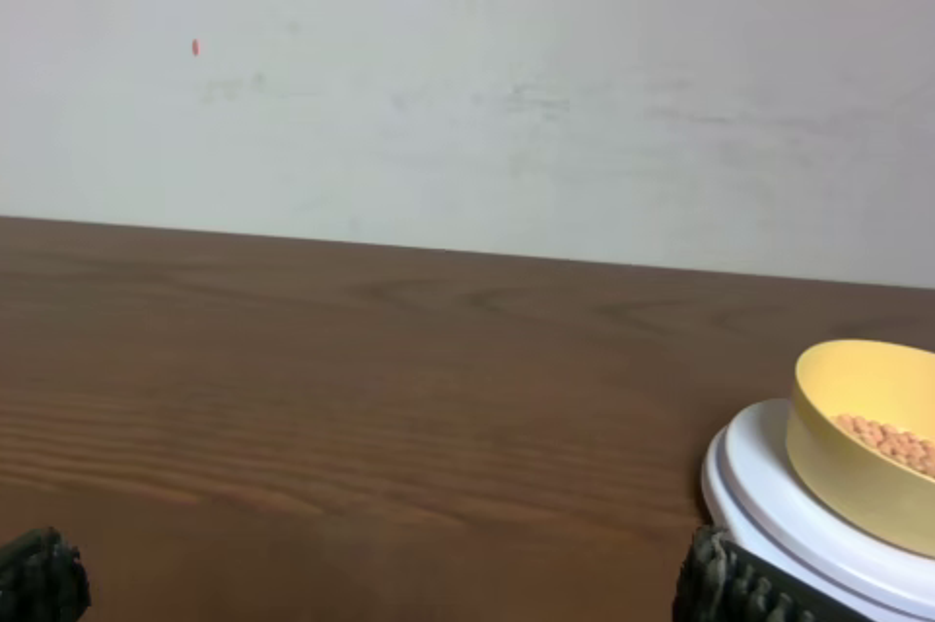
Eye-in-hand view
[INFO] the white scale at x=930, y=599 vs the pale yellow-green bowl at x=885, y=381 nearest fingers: The white scale
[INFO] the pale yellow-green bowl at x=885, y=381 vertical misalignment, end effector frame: Down: 8.6 cm
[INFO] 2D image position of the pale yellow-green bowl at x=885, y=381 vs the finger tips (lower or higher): Higher
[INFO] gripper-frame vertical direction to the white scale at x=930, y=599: Down
